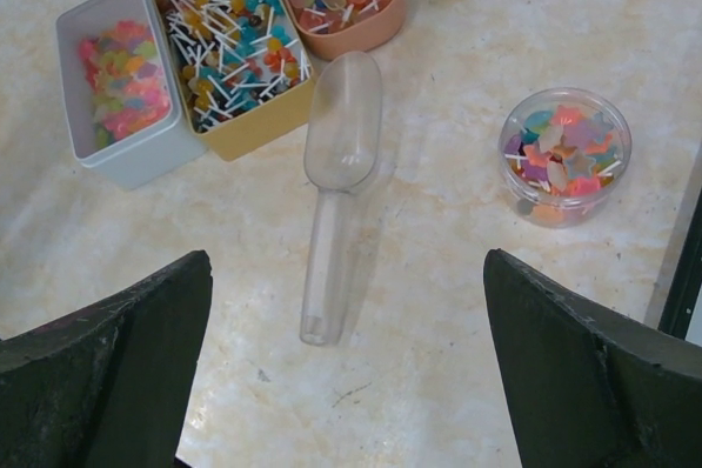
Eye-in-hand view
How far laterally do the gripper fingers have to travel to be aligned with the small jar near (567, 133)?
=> 146 millimeters to the right
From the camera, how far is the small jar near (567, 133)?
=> ~349 millimeters
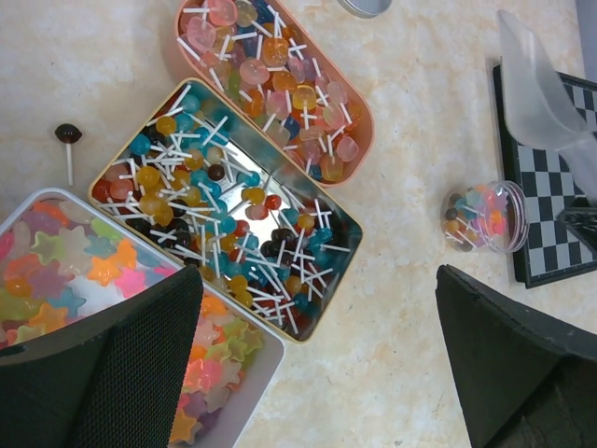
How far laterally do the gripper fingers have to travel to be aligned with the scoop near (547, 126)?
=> 170 millimeters to the right
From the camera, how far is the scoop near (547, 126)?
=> ~298 millimeters
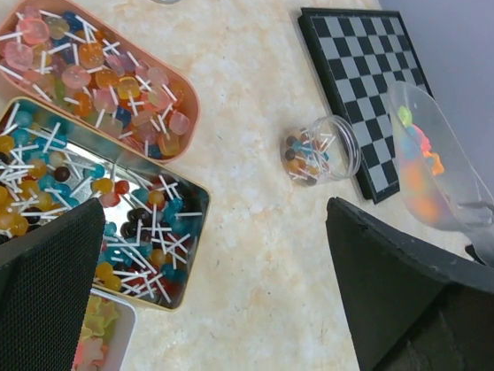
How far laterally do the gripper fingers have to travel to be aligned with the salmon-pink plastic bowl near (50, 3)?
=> 146 millimeters to the left
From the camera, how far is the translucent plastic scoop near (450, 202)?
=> ~260 millimeters
